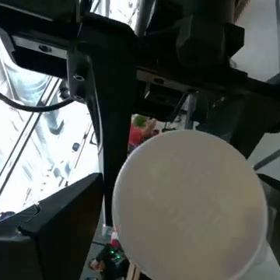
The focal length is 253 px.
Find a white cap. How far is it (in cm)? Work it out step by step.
Position in the image: (185, 203)
Edge pixels: (112, 204), (266, 204)
Span in the image = 266 - 112 = 154 px
Physical span: about 4.7 cm
Distance = focal length * physical span / span in the image = 253 * 4.7 / 154 = 7.7 cm
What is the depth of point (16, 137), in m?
3.864
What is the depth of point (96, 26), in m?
0.114
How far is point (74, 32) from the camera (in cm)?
11.6
